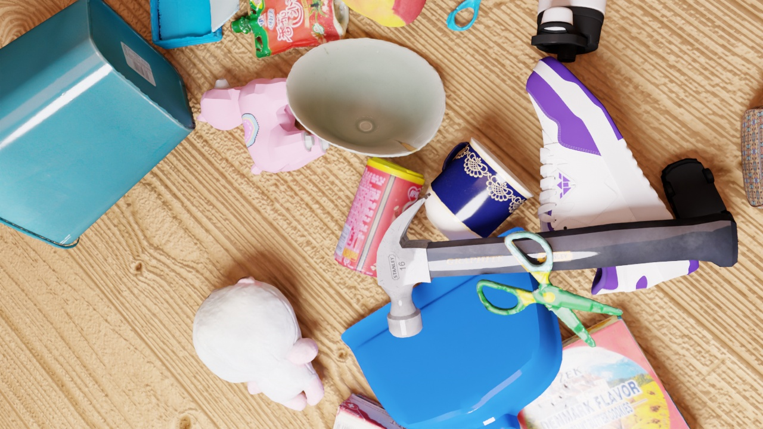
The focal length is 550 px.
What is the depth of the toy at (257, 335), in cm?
64.2
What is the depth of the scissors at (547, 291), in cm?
48.2
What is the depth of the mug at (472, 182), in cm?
57.6
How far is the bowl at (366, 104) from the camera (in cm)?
60.3
